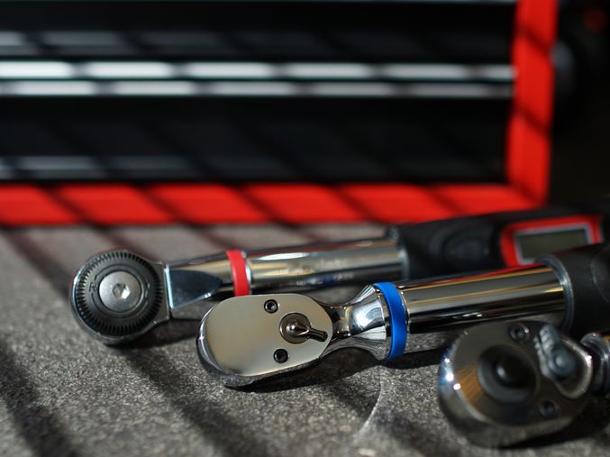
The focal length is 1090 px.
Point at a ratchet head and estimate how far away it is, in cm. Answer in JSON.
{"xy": [513, 382], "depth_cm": 37.0}
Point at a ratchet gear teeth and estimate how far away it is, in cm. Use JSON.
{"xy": [117, 296], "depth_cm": 43.1}
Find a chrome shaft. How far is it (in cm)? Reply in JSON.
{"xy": [478, 303], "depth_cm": 41.9}
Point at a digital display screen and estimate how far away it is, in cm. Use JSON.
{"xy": [549, 242], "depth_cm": 49.2}
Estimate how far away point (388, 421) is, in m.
0.400
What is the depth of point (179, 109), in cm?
60.7
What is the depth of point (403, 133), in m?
0.619
